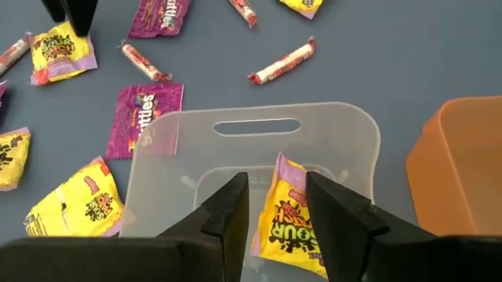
The magenta packet at pixel (158,20), when compared with the yellow candy packet at pixel (14,139) in the photo, sits on the right.
In image terms, the vertical direction the yellow candy packet at pixel (14,139) must move to reach the magenta packet at pixel (158,20) is up.
